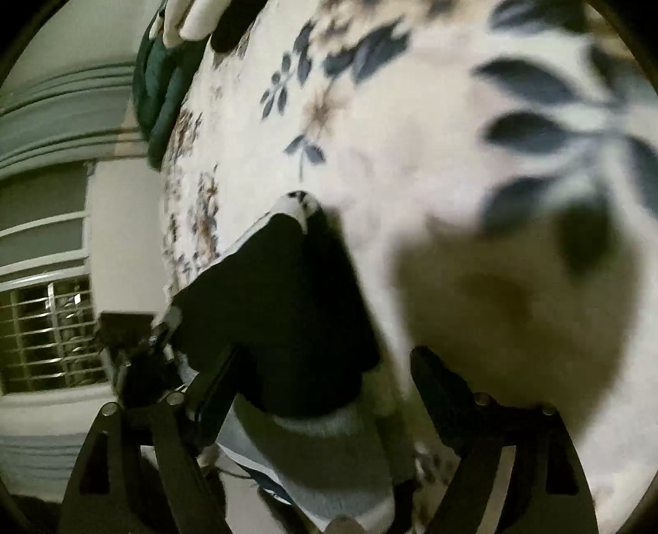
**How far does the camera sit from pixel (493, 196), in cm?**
7.1 cm

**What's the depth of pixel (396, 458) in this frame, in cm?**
12.4 cm

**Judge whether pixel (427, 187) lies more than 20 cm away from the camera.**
nope

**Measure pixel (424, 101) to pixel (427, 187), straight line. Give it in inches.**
1.5 in

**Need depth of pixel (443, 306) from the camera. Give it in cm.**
9.5 cm

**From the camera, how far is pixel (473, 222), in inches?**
3.1 in

